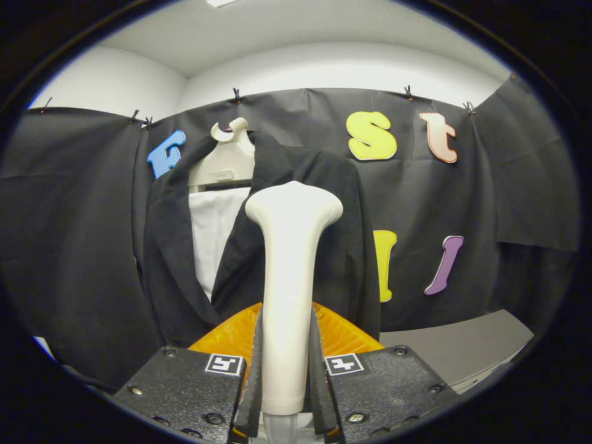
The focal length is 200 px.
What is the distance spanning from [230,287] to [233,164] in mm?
200

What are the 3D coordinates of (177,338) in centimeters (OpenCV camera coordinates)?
(-20.8, 23.7, 24.4)

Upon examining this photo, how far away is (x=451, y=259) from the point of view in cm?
60.7

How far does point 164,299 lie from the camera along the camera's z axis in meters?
0.255

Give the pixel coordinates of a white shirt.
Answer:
(212, 238)

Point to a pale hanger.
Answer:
[227, 156]

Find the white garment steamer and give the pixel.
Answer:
(290, 277)

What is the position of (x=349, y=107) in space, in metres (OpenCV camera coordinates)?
(0.229, -0.546, 0.672)

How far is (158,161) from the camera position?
749mm

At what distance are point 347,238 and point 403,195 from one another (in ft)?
1.736

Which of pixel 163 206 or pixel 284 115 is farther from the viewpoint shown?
pixel 284 115

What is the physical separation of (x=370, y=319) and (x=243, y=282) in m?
0.187

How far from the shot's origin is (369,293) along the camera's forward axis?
24.7 centimetres

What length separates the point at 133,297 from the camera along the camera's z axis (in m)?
0.650

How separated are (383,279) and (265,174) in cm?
62.6

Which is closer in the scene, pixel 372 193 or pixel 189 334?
pixel 189 334

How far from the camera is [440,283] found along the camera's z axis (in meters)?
0.617

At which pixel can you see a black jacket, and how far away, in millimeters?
(241, 270), 231 millimeters

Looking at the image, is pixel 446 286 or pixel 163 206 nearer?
pixel 163 206

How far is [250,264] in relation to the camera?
9.12 inches

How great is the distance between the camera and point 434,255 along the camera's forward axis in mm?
619
